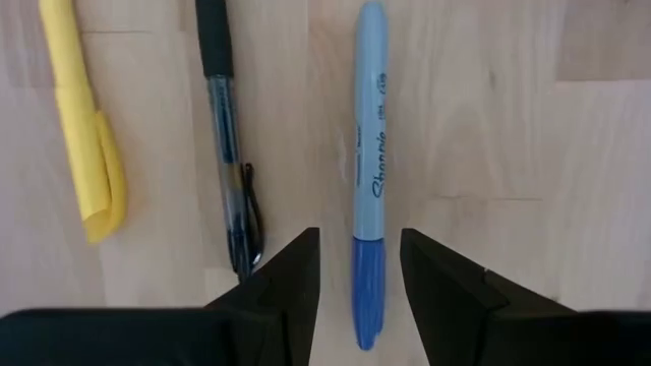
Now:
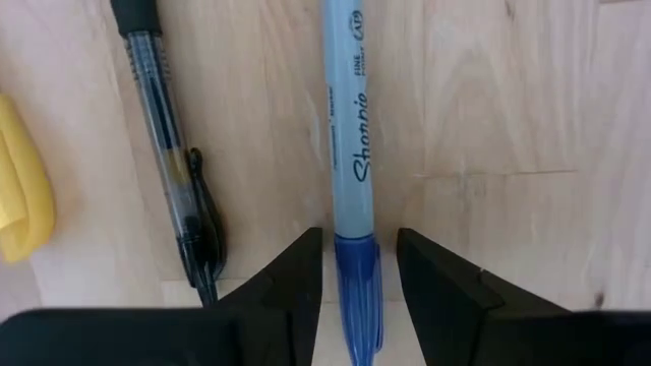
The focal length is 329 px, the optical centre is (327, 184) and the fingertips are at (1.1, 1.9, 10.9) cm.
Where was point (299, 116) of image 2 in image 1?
[332, 146]
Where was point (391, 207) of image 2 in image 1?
[397, 219]
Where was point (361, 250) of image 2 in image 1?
[372, 251]
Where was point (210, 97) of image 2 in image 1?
[263, 127]
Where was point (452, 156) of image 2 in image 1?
[446, 183]
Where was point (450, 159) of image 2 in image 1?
[445, 185]
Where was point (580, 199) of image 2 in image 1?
[540, 221]
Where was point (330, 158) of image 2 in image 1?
[354, 178]
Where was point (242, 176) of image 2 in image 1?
[282, 187]
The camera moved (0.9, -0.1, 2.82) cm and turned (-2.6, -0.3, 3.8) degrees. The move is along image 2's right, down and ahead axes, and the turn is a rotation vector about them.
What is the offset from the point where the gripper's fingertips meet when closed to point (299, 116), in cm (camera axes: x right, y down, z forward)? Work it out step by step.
Same point in image 1: (332, 146)
Lens distortion: small
Without the rotation = (332, 146) rotated by (2.6, 0.3, -3.8) degrees = (331, 130)
Disparity in x = 331 − 299 = 32 px
Pixels from centre = 331 − 327 = 4 px
Depth = (focal length × move right − pixels from centre × move ahead) / disparity = (329 × 0.9 − 4 × 2.82) / 32 = (296.1 − 11.28) / 32 = 284.82 / 32 = 8.9 cm
Right of the camera = (x − centre x) × depth / focal length = (299 − 327) × 8.9 / 329 = -0.8 cm
Down from the camera = (y − centre y) × depth / focal length = (116 − 184) × 8.9 / 329 = -1.8 cm
Offset = (right, down, depth) − fingertips = (-0.8, -1.8, 8.9) − (1.1, 1.9, 10.9) = (-1.9, -3.7, -2.0) cm
Between the fingers? no
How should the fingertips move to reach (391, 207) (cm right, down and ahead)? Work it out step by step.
Same point in image 1: (397, 219)
Lens distortion: small
Without the rotation = (397, 219) rotated by (2.6, 0.3, -3.8) degrees = (400, 199)
Disparity in x = 400 − 391 = 9 px, too small to triangulate
Depth by eye ≈ 9.7 cm
Right of the camera = (x − centre x) × depth / focal length = (391 − 327) × 9.7 / 329 = 1.9 cm
Down from the camera = (y − centre y) × depth / focal length = (207 − 184) × 9.7 / 329 = 0.7 cm
Offset = (right, down, depth) − fingertips = (1.9, 0.7, 9.7) − (1.1, 1.9, 10.9) = (0.8, -1.2, -1.2) cm
Between the fingers? maybe
